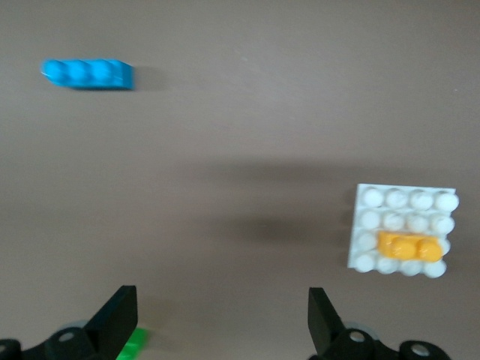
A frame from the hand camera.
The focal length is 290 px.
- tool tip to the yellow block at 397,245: 30 cm
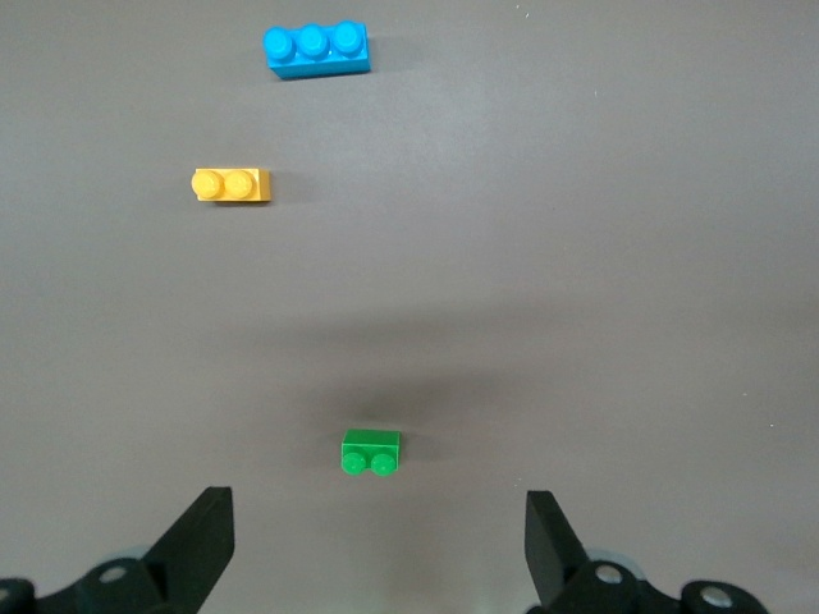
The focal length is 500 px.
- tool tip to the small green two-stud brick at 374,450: 39 cm
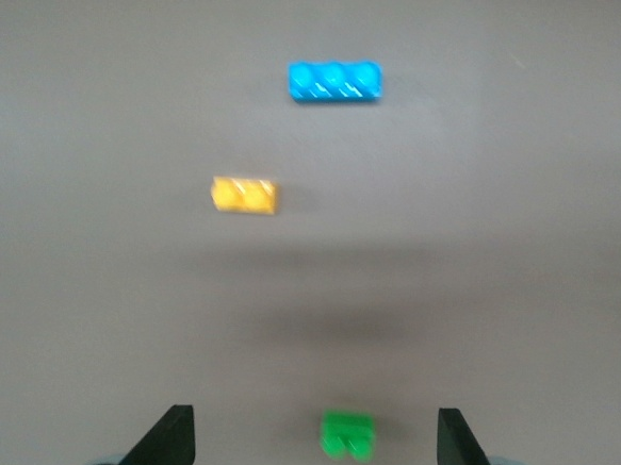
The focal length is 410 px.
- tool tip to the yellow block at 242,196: 32 cm
